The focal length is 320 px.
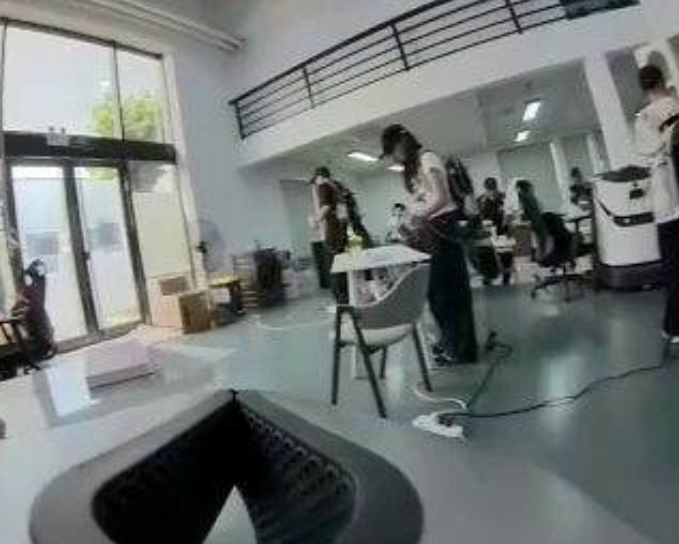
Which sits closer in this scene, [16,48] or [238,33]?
[16,48]

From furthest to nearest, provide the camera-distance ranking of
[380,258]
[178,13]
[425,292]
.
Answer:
[178,13] → [380,258] → [425,292]

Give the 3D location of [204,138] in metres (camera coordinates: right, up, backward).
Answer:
(-2.066, 2.133, -4.494)

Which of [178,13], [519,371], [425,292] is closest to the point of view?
[425,292]

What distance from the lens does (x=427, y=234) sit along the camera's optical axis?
2.068 meters

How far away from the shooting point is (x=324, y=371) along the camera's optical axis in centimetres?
232.0

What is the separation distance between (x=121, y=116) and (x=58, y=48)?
1.322 meters

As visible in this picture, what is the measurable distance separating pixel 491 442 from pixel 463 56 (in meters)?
3.828

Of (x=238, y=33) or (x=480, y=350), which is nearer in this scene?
(x=480, y=350)

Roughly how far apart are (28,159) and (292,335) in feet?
11.724

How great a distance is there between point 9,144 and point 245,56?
13.610 feet

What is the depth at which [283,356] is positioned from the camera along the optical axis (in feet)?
8.799

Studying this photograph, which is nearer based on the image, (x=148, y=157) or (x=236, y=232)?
(x=148, y=157)

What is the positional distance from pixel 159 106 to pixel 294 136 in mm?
2235

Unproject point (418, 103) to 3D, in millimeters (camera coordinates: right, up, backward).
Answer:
(1055, 1996, -3728)

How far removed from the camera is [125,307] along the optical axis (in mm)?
3541

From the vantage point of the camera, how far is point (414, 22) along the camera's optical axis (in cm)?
364.0

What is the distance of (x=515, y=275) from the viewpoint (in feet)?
13.153

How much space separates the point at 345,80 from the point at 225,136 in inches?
86.96

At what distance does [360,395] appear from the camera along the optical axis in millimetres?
1950

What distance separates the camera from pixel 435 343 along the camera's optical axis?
7.769 feet

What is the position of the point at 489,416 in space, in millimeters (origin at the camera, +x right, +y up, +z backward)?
(747, -695, -1552)

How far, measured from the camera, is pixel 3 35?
178.9 cm
